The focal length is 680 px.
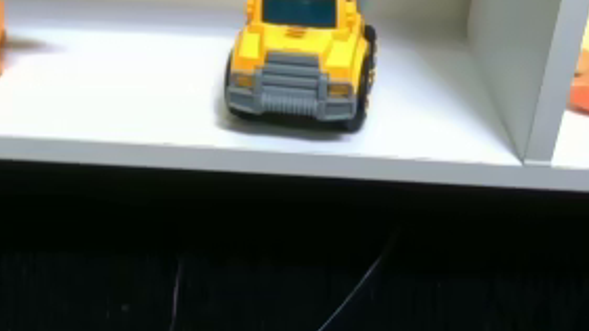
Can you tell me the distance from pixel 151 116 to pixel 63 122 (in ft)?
0.127

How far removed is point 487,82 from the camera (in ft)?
1.233

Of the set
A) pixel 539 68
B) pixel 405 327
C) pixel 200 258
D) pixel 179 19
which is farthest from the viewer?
pixel 179 19

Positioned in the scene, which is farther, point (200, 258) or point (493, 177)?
point (200, 258)

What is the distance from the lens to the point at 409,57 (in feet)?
1.347

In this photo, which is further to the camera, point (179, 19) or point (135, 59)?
point (179, 19)

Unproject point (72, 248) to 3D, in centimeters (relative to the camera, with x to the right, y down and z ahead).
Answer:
(-12.2, 4.6, 38.0)

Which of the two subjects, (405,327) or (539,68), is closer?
(539,68)

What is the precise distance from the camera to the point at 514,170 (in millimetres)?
298

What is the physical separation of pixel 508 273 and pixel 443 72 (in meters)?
0.120

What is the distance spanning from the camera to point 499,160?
0.300 meters

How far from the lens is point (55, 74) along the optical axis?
1.197 ft

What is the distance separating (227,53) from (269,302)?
0.149 meters

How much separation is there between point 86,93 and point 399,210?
0.194m

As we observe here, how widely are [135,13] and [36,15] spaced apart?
0.060m

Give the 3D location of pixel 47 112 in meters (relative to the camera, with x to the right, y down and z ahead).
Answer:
(-0.114, -0.024, 0.325)

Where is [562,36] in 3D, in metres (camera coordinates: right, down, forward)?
(0.107, -0.051, 0.269)

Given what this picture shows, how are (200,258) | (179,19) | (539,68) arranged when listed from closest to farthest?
(539,68) → (200,258) → (179,19)

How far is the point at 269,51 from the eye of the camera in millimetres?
287

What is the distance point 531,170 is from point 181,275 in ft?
0.609

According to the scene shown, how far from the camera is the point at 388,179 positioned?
0.303 metres

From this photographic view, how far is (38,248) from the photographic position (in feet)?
1.244

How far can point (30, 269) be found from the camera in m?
0.362
